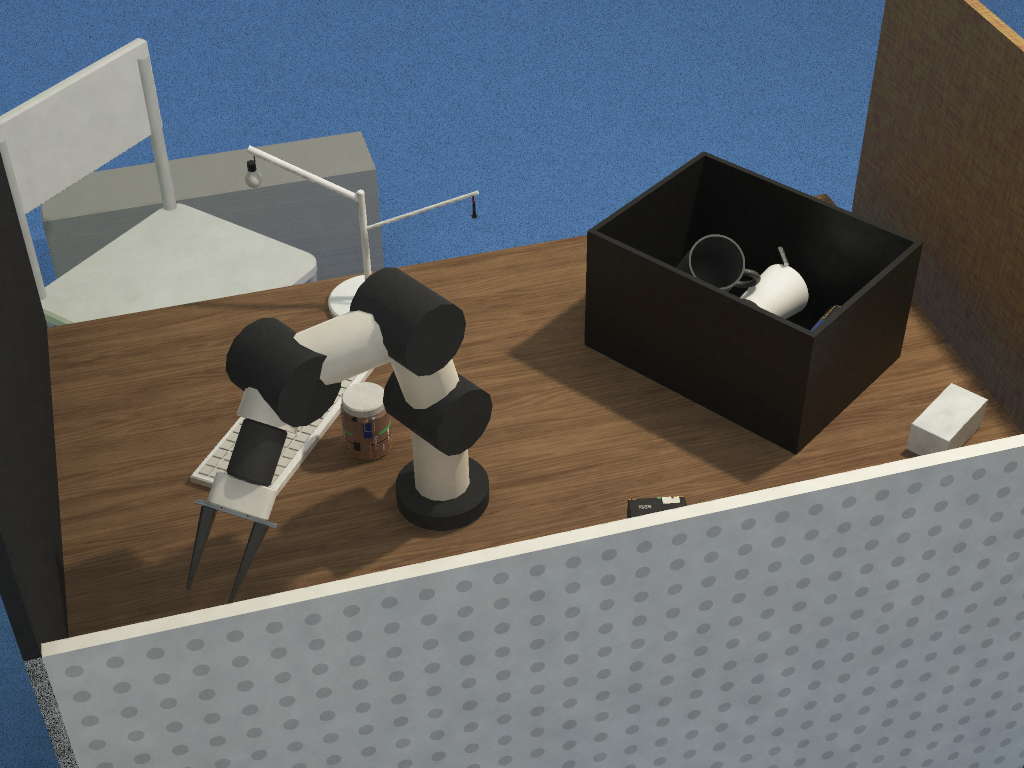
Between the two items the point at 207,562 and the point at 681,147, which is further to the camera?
the point at 681,147

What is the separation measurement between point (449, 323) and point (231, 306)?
0.738 meters

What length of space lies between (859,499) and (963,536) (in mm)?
206

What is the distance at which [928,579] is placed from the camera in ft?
6.640

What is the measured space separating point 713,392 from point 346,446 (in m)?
0.554

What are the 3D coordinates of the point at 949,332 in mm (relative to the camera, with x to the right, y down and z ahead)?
(736, -87, 2498)

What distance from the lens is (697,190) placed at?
2.434 metres

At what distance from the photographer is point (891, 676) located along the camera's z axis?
2148 mm

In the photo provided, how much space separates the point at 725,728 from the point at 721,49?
3038 mm

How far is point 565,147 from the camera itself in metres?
4.261

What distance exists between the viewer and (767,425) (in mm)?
2190

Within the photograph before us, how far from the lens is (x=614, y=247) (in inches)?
87.38

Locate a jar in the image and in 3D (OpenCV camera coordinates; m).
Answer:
(365, 421), at (-0.210, 0.054, 2.128)

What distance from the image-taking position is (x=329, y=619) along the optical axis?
1743 mm

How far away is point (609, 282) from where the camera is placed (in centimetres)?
226.7

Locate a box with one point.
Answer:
(947, 421)

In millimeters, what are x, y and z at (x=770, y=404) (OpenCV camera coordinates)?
(377, 30, 2163)

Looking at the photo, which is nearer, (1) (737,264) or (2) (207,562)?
(2) (207,562)

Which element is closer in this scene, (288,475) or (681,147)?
(288,475)
